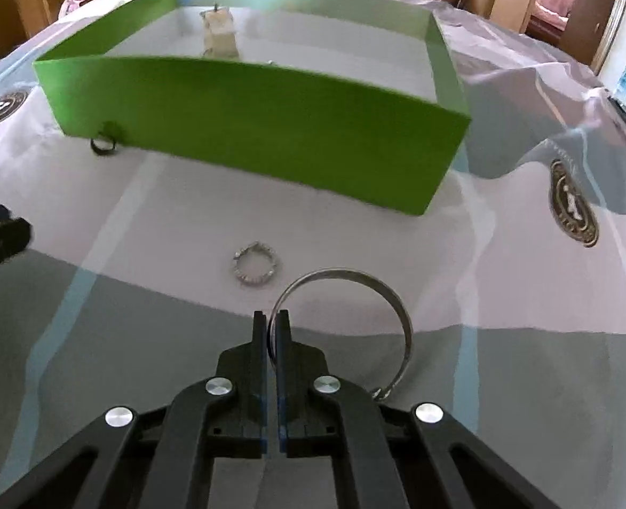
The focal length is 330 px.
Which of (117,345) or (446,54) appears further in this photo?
(446,54)

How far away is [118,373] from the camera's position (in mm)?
123

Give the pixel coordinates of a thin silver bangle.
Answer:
(403, 312)

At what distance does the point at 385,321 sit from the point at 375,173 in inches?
3.00

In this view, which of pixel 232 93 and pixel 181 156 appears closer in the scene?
pixel 232 93

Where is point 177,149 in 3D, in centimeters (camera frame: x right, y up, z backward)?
(-8.5, 6.7, -18.8)

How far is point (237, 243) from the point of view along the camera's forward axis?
0.17m

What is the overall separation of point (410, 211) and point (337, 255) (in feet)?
0.18

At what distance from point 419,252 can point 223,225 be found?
0.354ft

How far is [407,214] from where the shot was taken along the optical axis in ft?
0.62

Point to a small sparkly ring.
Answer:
(254, 265)

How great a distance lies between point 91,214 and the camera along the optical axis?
0.540 ft

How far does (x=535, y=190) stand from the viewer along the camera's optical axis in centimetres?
21.2

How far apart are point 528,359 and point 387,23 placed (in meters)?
0.30

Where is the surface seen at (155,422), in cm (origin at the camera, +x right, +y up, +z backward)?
(-3.8, -4.3, -6.8)

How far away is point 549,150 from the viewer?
230mm

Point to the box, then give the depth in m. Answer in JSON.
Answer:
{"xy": [256, 115], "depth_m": 0.154}

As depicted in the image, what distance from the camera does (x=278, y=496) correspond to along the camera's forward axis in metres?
0.11

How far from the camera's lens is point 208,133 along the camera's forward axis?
17.2 centimetres

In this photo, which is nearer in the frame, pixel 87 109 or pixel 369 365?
pixel 369 365
